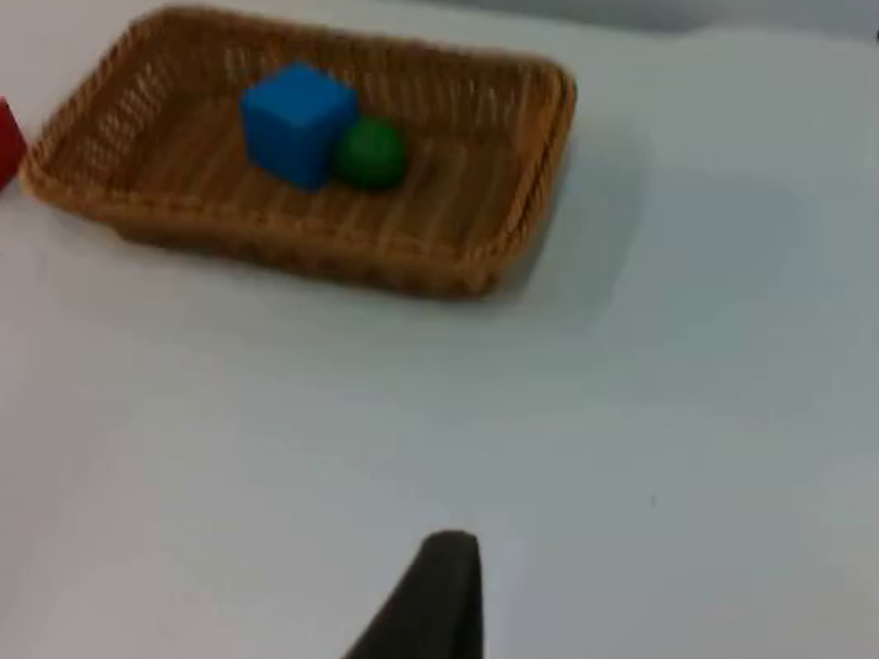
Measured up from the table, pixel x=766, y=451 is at 0.0 centimeters.
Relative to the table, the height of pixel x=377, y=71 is 5.0 centimeters.
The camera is 40.8 centimeters above the table.
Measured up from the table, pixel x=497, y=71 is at 6.1 centimeters.
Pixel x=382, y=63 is 5.5 centimeters above the table.
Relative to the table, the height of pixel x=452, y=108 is 3.4 centimeters.
